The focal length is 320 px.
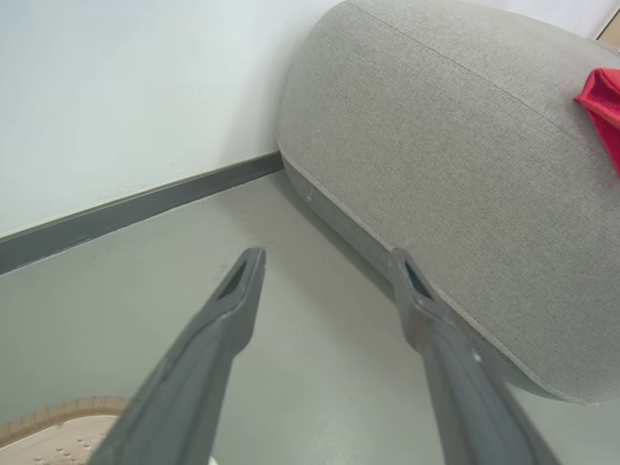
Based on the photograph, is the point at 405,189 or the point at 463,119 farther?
the point at 405,189

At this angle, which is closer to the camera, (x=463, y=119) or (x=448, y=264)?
(x=463, y=119)

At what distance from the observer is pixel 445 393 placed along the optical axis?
0.266ft

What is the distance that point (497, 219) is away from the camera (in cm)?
30.9

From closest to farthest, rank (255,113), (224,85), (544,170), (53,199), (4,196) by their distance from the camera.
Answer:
(544,170), (4,196), (53,199), (224,85), (255,113)

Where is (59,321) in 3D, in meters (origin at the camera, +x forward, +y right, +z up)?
(0.356, -0.287, -0.102)

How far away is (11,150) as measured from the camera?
0.304m

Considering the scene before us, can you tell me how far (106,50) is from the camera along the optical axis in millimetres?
306

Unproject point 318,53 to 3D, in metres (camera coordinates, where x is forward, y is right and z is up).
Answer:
(0.386, 0.011, 0.217)

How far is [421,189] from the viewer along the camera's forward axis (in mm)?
350

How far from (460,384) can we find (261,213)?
19.53 inches

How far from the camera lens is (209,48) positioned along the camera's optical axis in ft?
1.237

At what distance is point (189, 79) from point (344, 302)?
1.202ft

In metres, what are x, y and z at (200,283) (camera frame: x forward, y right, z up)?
(0.436, -0.151, -0.071)

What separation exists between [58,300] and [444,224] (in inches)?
18.12

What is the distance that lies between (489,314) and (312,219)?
0.325 metres

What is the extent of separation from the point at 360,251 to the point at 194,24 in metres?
0.352

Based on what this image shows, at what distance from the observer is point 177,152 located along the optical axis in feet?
1.472

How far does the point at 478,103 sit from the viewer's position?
298mm

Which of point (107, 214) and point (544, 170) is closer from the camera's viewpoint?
point (544, 170)

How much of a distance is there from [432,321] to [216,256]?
1.368 feet

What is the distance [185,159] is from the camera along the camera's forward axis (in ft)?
1.529

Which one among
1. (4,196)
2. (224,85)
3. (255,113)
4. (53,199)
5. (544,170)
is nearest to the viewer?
(544,170)
